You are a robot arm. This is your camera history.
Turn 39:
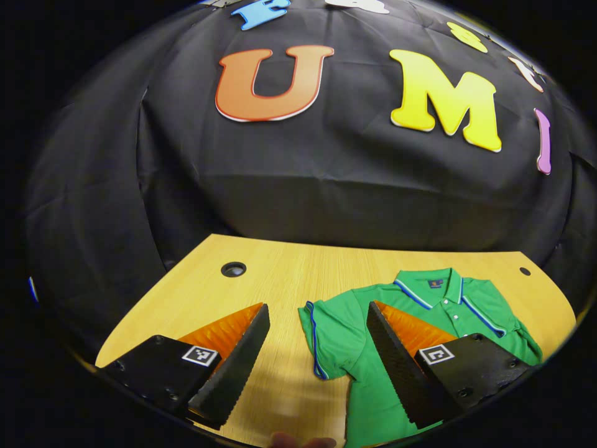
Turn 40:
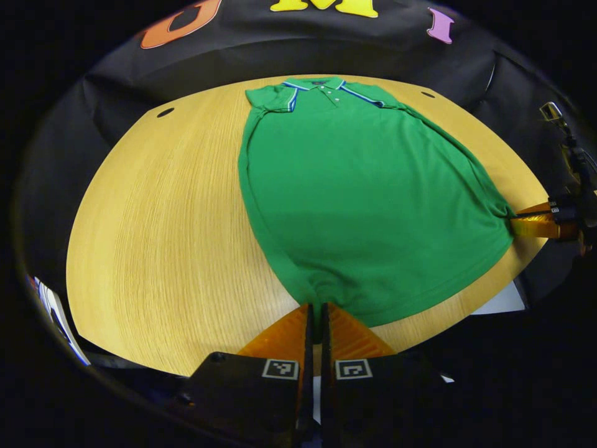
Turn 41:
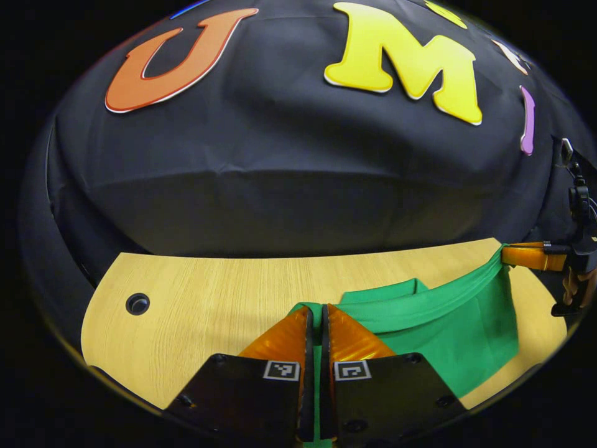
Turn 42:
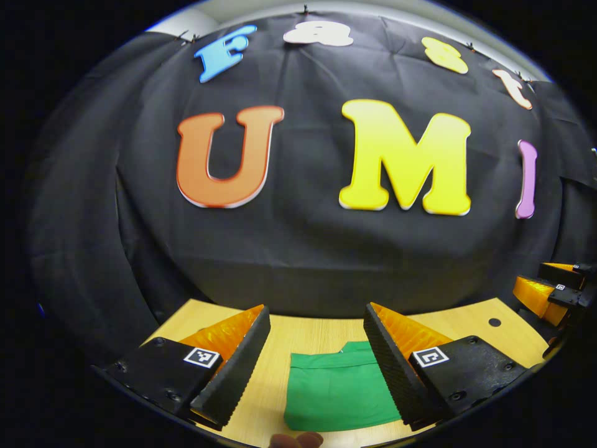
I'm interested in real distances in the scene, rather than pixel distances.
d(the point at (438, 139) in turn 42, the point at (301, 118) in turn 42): 13.3in
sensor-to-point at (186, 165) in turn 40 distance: 8.7in
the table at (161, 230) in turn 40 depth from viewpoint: 6.7in
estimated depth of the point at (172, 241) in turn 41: 12.9in
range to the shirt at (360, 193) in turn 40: 7.2in
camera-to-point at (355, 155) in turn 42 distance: 15.8in
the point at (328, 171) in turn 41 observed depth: 11.4in
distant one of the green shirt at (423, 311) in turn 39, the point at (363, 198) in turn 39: The point at (363, 198) in turn 39
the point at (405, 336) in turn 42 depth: 3.1in
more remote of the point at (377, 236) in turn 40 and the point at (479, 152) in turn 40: The point at (479, 152) in turn 40
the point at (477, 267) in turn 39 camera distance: 13.4in
